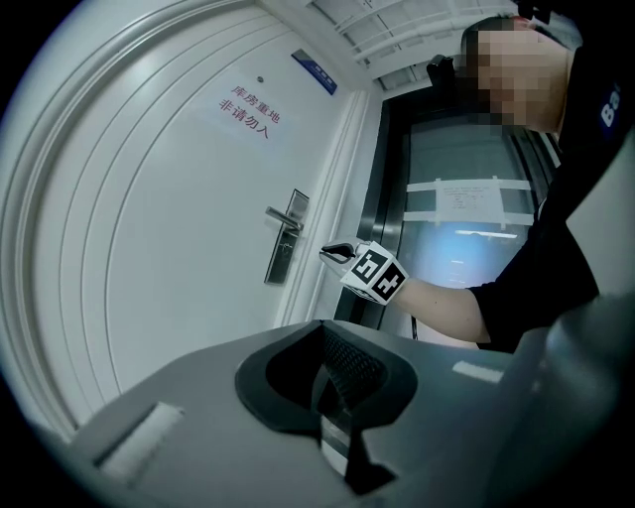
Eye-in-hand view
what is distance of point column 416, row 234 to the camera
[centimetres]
64.0 cm.
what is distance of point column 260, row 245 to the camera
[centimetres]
43.5 cm.
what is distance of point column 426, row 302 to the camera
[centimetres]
23.4 cm.
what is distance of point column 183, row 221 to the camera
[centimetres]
28.5 cm.
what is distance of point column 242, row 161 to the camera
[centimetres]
36.7 cm.
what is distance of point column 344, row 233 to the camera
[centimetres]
65.7 cm.
